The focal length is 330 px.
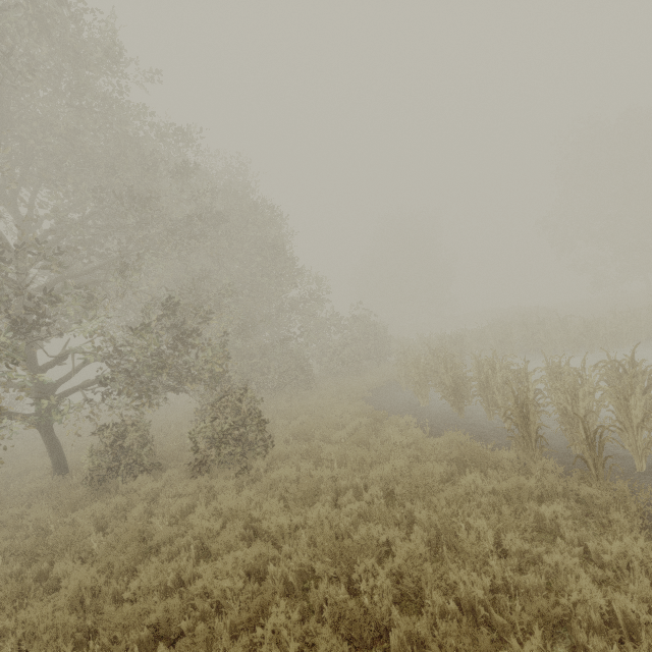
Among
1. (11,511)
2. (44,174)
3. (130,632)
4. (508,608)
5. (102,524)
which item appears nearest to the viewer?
(508,608)

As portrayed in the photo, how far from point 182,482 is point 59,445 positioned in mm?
5959

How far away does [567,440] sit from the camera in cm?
714

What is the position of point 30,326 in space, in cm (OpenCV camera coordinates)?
(-731, 1, 805)

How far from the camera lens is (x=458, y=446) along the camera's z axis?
7.62 metres

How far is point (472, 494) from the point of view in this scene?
588cm

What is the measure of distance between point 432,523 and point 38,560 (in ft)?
25.6

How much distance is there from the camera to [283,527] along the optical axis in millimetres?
5590

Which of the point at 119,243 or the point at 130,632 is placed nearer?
the point at 130,632

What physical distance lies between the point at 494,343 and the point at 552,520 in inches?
548

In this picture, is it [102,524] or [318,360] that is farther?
[318,360]

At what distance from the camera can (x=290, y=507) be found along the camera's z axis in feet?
21.8

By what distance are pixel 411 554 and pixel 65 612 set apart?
487cm

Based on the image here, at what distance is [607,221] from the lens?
3222 centimetres

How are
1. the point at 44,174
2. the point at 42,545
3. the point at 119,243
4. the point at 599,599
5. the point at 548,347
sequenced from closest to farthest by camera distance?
the point at 599,599 < the point at 42,545 < the point at 44,174 < the point at 119,243 < the point at 548,347

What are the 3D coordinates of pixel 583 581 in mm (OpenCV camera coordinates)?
(2793, 2770, 3539)

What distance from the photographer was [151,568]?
5.23 metres

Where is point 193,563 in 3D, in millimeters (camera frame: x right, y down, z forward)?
(-2351, 4207, 5766)

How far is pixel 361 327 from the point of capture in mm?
22000

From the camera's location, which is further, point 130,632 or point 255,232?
point 255,232

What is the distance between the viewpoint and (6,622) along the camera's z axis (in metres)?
4.55
